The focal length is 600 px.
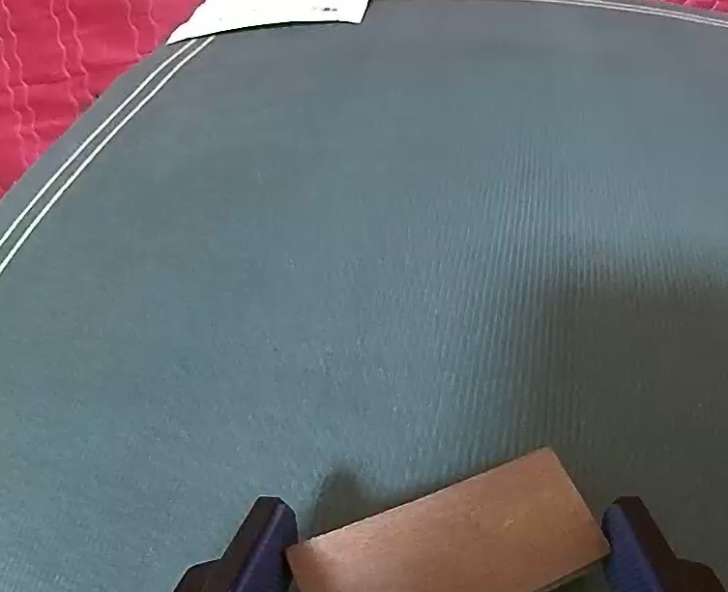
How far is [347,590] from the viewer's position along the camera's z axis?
98 mm

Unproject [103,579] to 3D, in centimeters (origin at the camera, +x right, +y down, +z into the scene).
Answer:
(-6.8, 6.8, 12.8)

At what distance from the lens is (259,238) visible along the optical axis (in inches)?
8.50

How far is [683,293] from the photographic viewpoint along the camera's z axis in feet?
0.571

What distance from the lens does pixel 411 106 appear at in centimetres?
27.8

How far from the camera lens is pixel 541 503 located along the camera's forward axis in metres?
0.107

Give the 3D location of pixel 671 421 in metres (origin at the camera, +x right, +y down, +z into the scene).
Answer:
(0.082, 0.033, 0.141)

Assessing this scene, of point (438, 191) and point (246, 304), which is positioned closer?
point (246, 304)

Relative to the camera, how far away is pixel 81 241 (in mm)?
233

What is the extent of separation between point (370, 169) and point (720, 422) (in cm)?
16.3

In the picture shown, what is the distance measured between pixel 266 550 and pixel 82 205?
0.212 metres

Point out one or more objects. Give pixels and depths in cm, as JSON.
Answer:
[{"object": "flat brown wooden board", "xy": [451, 556], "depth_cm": 10.1}]

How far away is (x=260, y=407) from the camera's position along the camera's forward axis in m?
0.162

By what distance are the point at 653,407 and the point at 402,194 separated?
12.3 cm

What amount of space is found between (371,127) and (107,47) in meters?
0.416

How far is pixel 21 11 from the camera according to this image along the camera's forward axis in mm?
519

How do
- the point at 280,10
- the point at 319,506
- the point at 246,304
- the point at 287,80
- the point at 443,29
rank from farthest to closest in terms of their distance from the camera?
the point at 280,10 → the point at 443,29 → the point at 287,80 → the point at 246,304 → the point at 319,506

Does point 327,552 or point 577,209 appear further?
point 577,209
